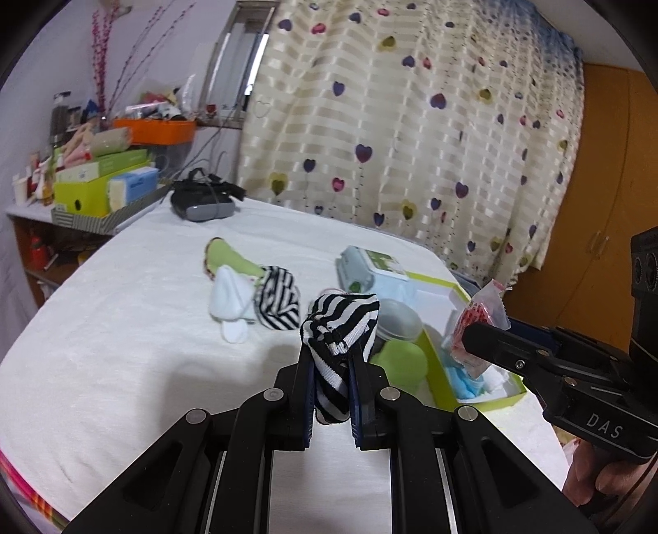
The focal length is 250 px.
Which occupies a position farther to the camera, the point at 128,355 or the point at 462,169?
the point at 462,169

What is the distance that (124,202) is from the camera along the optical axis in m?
0.40

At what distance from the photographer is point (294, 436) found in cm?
6.5

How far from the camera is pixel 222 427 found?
0.07 meters

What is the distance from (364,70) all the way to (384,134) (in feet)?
0.79

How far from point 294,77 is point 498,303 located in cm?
75.6

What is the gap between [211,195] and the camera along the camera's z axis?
0.47 m

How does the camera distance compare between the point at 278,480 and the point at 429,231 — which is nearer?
the point at 278,480

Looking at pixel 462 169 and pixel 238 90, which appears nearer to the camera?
pixel 238 90

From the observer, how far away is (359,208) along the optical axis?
874 millimetres

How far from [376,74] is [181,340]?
0.88 metres

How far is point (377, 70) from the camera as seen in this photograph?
605 mm

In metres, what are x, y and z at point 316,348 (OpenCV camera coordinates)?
(-0.005, 0.028, 0.098)

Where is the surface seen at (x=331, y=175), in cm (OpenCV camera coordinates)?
(1.0, -33.9, 78.2)

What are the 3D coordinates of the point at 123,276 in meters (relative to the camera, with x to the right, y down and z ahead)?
(-0.295, -0.004, 0.277)

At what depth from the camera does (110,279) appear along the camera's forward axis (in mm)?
261

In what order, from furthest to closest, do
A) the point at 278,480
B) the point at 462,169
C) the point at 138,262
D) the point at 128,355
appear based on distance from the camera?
the point at 462,169
the point at 138,262
the point at 128,355
the point at 278,480

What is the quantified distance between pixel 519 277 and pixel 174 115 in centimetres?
151.8

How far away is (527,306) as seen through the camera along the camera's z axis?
0.89 meters

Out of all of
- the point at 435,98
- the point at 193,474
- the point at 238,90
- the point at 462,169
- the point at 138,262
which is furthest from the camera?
the point at 462,169

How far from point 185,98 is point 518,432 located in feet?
3.86

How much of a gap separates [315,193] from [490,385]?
72.6 centimetres

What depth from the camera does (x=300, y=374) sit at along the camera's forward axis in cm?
9.0
